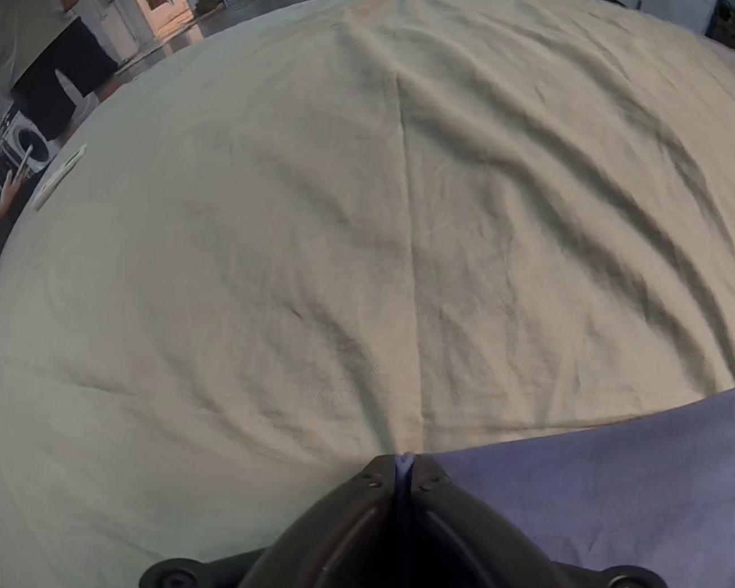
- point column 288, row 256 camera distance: 6.1 inches
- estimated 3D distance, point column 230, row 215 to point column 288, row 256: 2.3 inches
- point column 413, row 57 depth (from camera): 9.2 inches
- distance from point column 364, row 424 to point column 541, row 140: 7.2 inches
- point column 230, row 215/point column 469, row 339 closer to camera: point column 469, row 339
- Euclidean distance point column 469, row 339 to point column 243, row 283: 4.3 inches
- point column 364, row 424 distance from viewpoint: 4.5 inches
